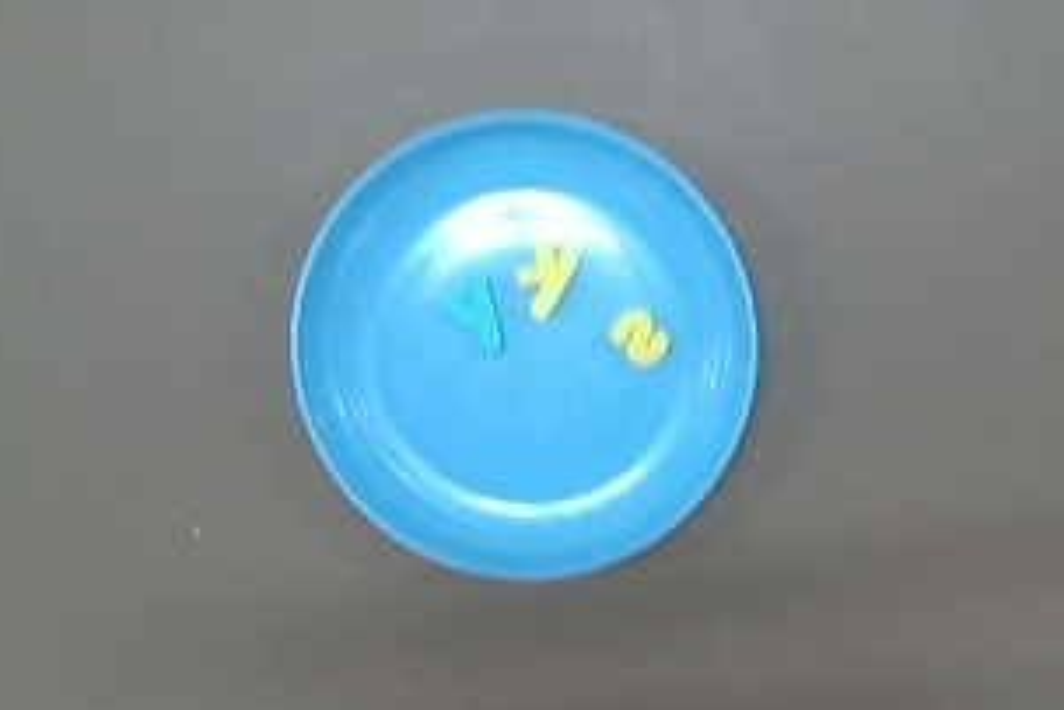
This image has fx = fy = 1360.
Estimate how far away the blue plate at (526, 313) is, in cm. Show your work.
Physical size ≈ 20.0 cm
Edges: (360, 181), (692, 513)
Size in pixels = sqrt((692 - 360)^2 + (513 - 181)^2) = 470 px
Depth = focal length * physical size / size in pixels = 1360 * 20.0 / 470 = 57.9 cm
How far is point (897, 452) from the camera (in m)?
0.608
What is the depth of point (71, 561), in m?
0.607
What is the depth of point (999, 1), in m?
0.582
